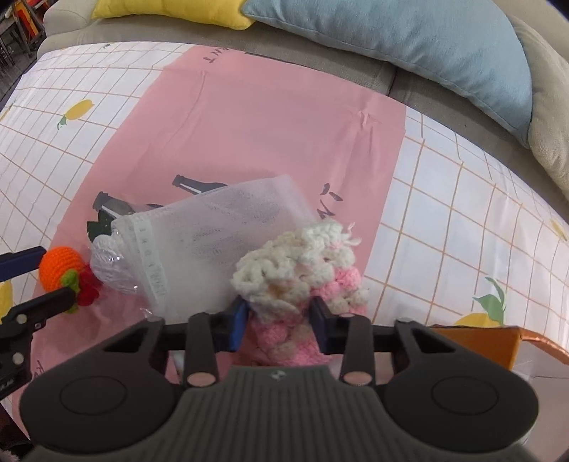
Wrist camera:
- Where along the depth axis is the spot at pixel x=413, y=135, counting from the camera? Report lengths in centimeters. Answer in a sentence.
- The distance from the camera to the spot at pixel x=413, y=135 is 23.9 centimeters.
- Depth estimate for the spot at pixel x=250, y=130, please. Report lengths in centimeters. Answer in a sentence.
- Looking through the camera, the spot at pixel x=250, y=130 is about 24.0 centimeters away.
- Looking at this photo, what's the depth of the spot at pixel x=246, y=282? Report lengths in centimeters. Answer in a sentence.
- The spot at pixel x=246, y=282 lies at roughly 12.5 centimeters from the camera.
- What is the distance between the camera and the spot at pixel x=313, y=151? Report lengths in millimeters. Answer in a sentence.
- From the lens, the spot at pixel x=313, y=151 is about 234 millimeters away.
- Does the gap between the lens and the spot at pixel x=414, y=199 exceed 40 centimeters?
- no
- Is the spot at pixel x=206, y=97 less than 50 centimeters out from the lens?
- yes
